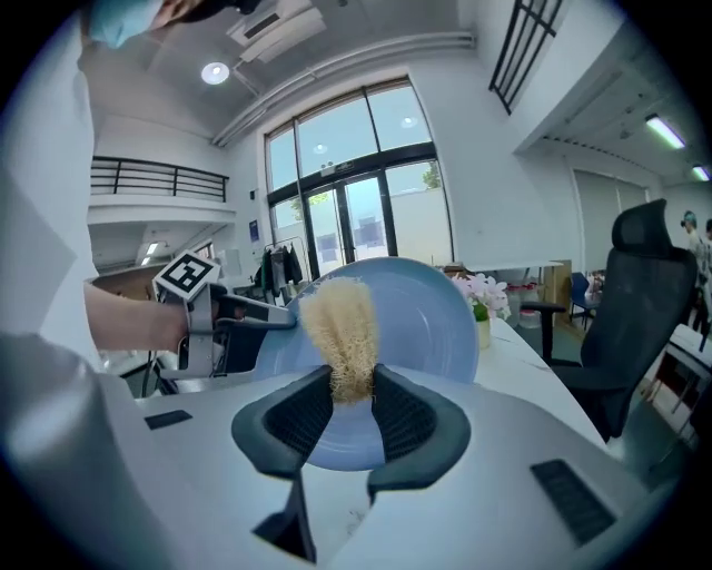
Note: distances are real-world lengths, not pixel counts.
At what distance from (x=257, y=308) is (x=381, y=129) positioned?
361.1 centimetres

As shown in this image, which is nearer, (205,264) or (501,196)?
(205,264)

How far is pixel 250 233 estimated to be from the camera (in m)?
3.407

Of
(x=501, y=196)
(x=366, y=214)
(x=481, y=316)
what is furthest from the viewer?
(x=366, y=214)

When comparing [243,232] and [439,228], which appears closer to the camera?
[439,228]

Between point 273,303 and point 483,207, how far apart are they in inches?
167.17

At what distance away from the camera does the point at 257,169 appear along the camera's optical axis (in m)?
3.077

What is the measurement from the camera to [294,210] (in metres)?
3.279

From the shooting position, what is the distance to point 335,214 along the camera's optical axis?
117.48 inches

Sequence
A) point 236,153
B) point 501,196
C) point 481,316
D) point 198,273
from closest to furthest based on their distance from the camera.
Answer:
point 198,273
point 481,316
point 501,196
point 236,153

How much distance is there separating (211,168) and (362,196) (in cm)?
405.5

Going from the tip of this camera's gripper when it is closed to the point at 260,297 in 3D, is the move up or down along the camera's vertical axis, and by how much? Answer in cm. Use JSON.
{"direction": "down", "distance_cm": 31.5}

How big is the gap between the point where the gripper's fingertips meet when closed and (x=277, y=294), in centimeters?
352.9

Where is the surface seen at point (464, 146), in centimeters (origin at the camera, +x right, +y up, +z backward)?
(163.5, 198.5, -179.3)

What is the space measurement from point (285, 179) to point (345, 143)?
151.4 cm

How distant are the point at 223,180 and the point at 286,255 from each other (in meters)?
3.075

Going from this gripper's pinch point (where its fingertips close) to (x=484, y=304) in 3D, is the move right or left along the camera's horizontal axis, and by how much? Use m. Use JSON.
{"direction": "right", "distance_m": 0.320}

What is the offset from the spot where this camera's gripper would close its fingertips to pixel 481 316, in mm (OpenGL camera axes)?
(337, -37, -260)

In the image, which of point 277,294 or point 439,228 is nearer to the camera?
point 439,228

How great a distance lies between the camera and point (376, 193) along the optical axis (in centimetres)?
268.1

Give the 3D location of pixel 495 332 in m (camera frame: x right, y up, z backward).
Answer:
(0.447, -0.159, -0.422)

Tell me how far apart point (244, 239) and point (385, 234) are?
3.218m

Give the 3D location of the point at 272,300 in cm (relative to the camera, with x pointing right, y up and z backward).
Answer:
(-180.7, -41.1, -353.3)

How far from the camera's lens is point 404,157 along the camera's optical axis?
2.357m

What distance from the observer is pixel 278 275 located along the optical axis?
10.148 feet

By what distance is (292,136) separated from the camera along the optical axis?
2982 mm

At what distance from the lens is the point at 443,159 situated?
6.467ft
